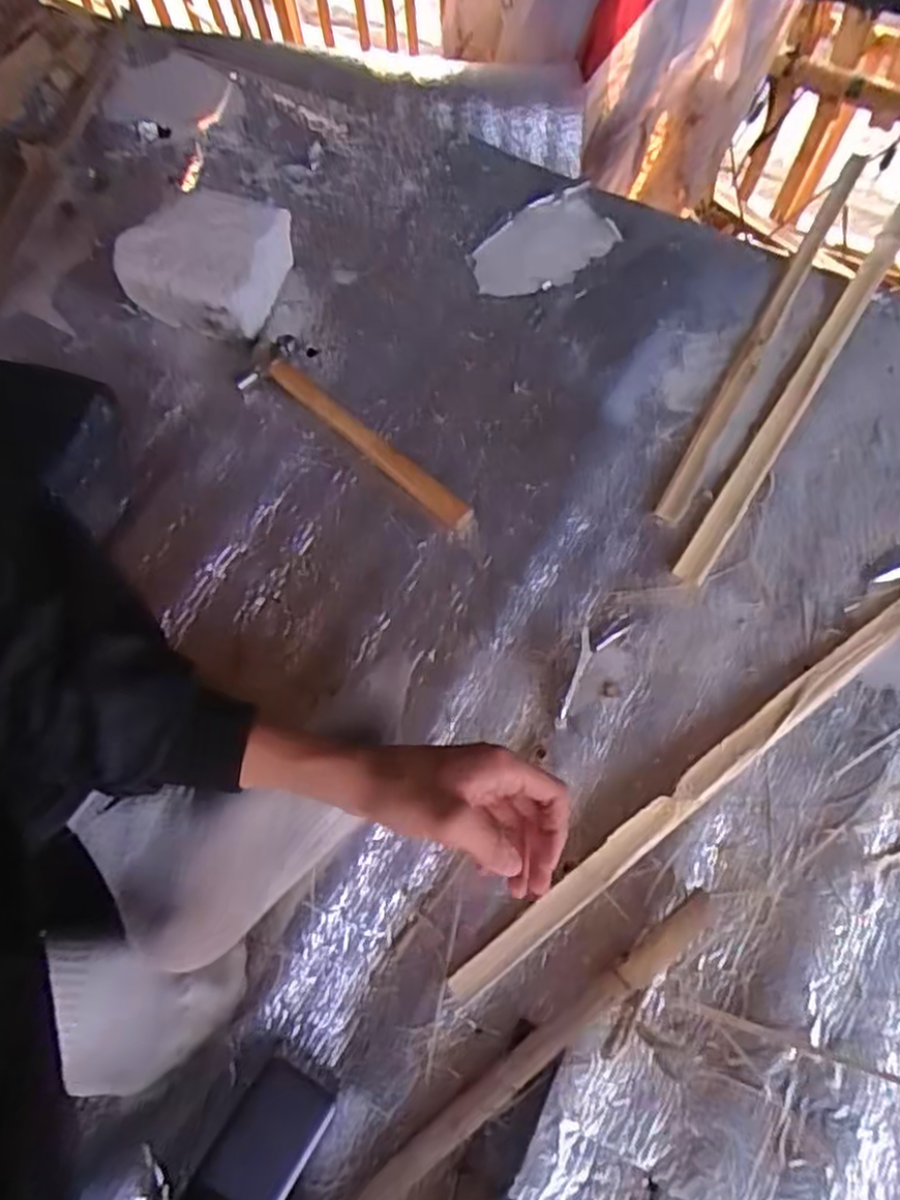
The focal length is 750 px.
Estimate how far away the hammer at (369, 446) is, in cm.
68.4
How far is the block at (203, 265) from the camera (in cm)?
71.4
